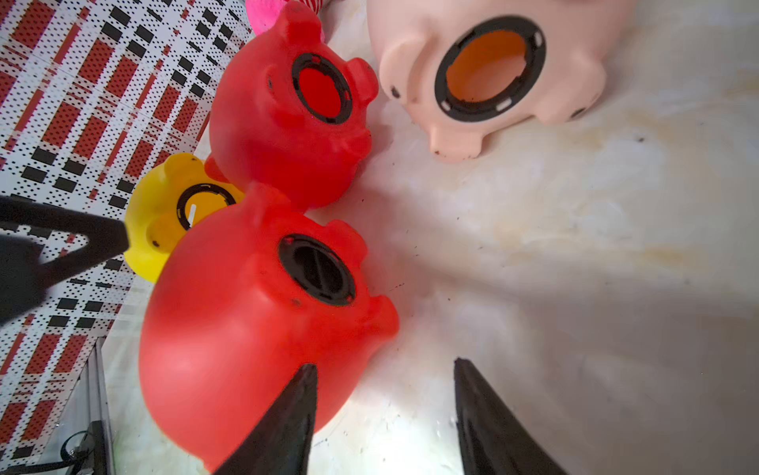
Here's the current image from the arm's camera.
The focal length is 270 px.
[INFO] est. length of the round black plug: 4.1 centimeters
